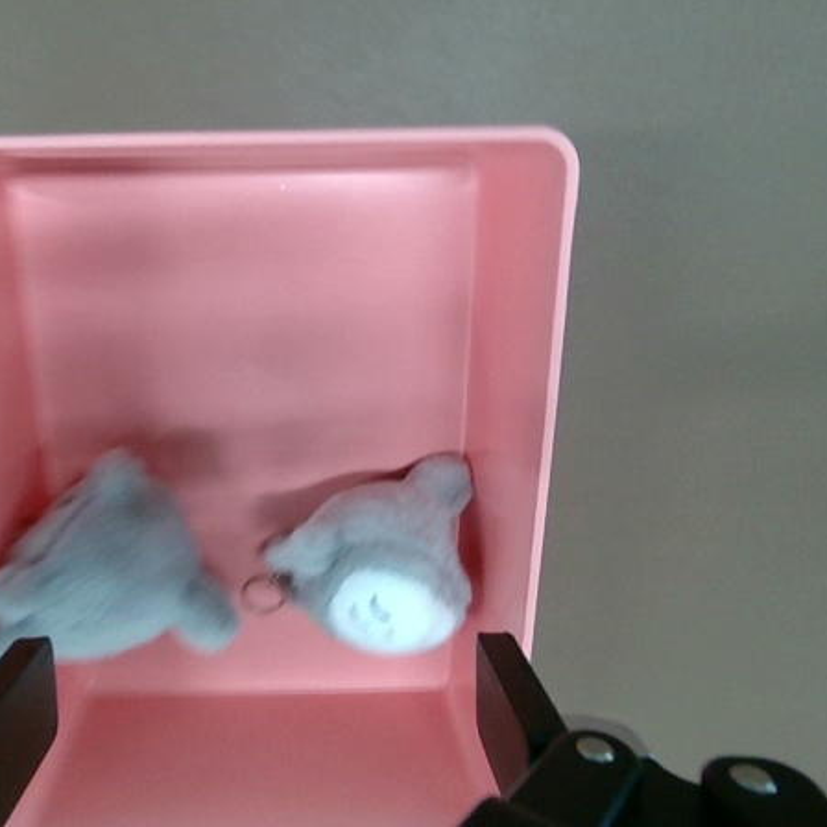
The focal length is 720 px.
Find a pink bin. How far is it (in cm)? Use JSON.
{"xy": [290, 314], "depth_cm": 34.9}
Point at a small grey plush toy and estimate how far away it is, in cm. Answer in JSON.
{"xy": [106, 573], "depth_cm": 31.7}
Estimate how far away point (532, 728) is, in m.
0.114
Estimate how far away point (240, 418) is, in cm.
36.7
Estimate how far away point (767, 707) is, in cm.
42.5
